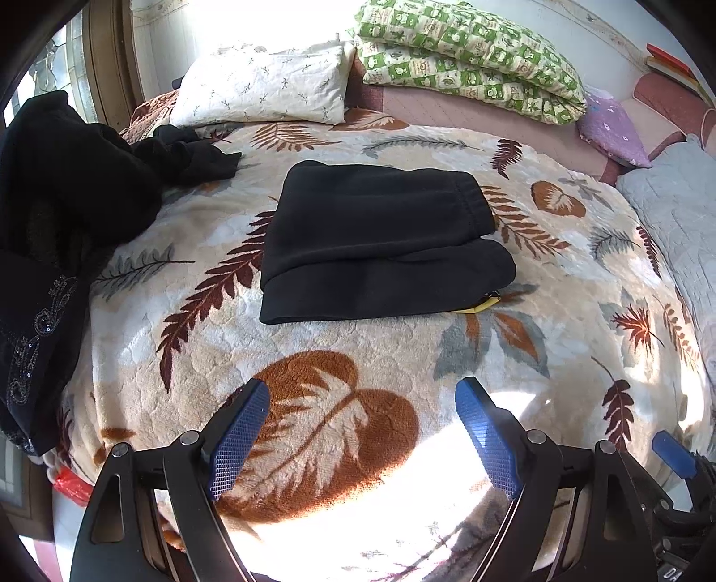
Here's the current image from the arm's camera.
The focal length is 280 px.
(1) Is a leaf-patterned blanket visible?
Solution: Yes
(2) If you stretched a string from the point at x=279, y=417 straight to the point at x=498, y=392, how long would it be? A rough figure will do. Don't use digits.
Solution: Seven inches
(3) Locate the white pillow with one point.
Solution: x=264, y=90
(4) Is the camera more than 9.2 inches away from the point at x=233, y=116?
Solution: Yes
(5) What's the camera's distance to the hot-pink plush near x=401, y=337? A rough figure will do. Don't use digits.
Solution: Not in view
